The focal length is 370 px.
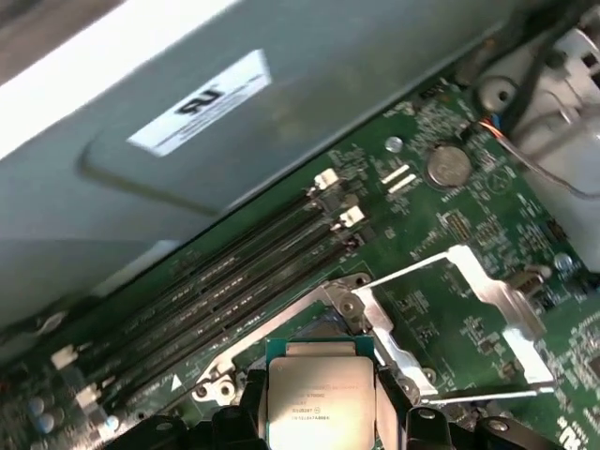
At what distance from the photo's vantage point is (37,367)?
0.18 m

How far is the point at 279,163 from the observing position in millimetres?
165

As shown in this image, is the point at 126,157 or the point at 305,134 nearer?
the point at 126,157

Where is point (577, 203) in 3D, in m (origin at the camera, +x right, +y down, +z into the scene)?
(0.149, -0.014, 0.197)

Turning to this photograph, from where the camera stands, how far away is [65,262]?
0.12 metres

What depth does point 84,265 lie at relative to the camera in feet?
0.44

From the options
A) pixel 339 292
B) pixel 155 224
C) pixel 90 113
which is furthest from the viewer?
pixel 339 292

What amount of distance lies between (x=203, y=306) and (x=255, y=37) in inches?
5.57

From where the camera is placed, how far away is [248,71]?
7.5 centimetres

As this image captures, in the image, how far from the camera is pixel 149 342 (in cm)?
18.1

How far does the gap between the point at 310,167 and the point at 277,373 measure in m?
0.10

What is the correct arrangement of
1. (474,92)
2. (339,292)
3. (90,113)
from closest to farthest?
(90,113) → (339,292) → (474,92)

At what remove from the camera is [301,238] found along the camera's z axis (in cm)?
18.0

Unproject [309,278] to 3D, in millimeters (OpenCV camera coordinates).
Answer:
(5, 24, 181)

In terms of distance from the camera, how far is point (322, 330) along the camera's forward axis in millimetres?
174

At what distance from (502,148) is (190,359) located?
188mm

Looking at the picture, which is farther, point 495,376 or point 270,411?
point 495,376

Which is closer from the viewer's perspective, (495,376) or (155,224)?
(155,224)

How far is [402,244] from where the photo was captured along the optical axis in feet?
0.60

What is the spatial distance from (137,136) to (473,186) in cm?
16.3

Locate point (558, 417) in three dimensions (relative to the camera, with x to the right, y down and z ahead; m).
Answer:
(0.126, 0.092, 0.179)

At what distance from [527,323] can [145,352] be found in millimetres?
165

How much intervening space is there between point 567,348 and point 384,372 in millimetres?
108
